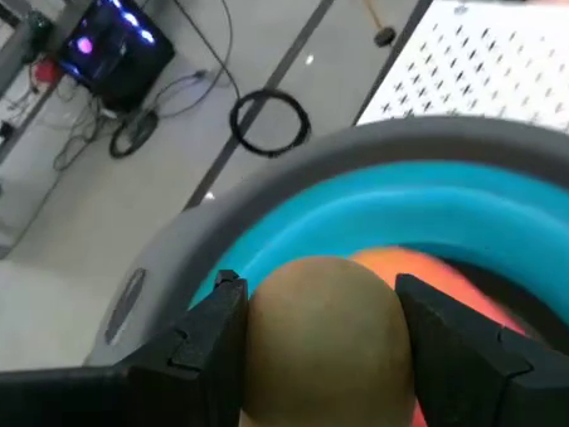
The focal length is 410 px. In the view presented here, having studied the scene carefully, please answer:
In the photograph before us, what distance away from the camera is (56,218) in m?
2.245

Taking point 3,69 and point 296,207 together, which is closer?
point 296,207

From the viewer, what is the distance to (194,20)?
7.805ft

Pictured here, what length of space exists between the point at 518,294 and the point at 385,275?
2.03 inches

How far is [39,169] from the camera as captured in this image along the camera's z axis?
2535 millimetres

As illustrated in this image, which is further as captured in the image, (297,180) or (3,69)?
(3,69)

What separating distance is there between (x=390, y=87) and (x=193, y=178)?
5.445 ft

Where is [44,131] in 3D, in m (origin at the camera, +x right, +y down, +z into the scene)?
(-1.585, -0.541, 2.689)

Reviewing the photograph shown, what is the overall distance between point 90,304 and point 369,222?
6.397 feet

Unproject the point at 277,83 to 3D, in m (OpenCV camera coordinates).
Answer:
(-0.031, -0.582, 1.835)

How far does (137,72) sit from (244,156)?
3.192ft

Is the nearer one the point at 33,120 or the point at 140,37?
the point at 140,37

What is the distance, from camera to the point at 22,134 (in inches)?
91.48

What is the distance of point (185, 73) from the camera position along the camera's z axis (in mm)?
2214

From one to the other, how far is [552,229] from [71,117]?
2.878 metres

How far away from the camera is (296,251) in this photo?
7.15 inches

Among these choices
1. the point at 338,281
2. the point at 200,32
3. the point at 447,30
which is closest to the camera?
the point at 338,281

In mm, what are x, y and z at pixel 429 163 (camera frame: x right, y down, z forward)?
(54, -19, 152)

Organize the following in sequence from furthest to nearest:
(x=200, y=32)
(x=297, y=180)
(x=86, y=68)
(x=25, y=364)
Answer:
(x=200, y=32) > (x=86, y=68) > (x=25, y=364) > (x=297, y=180)

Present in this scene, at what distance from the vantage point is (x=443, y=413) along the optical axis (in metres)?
0.079

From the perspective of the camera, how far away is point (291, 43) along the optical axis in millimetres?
1899

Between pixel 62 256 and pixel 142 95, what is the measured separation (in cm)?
98.3

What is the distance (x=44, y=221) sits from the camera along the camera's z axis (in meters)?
2.294
